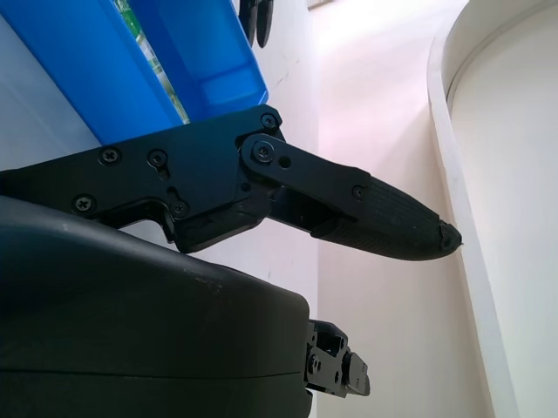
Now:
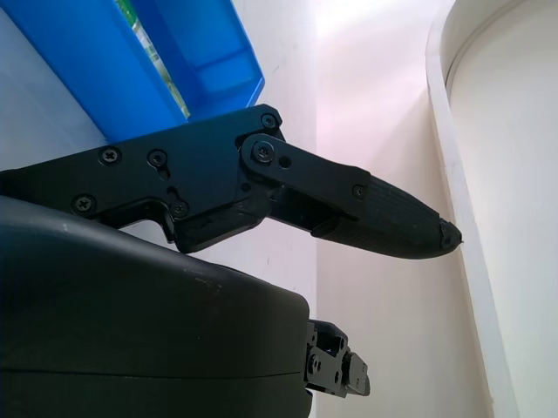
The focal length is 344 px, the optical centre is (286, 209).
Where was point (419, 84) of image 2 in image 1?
[421, 99]
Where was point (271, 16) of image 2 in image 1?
[275, 30]
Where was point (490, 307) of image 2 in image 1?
[493, 325]
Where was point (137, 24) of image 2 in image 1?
[141, 36]
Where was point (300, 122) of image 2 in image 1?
[302, 134]
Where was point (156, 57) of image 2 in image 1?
[159, 69]
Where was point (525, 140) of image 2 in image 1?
[526, 156]
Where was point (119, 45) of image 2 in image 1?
[123, 58]
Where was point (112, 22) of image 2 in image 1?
[118, 35]
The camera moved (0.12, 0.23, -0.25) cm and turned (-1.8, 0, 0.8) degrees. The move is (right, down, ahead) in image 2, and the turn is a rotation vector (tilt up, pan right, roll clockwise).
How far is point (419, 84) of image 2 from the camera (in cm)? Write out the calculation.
In image 1: (421, 99)
Lens distortion: small
With the camera's turn undone = (421, 99) rotated by (1.8, 0, -0.8) degrees = (421, 85)
Shift in x = 421 - 419 = 2 px, too small to triangulate
Depth: about 77.5 cm
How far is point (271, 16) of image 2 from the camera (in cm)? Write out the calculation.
In image 1: (275, 30)
Lens distortion: small
With the camera's turn undone = (275, 30) rotated by (1.8, 0, -0.8) degrees = (272, 16)
Shift in x = 272 - 271 = 1 px, too small to triangulate
Depth: about 57.9 cm
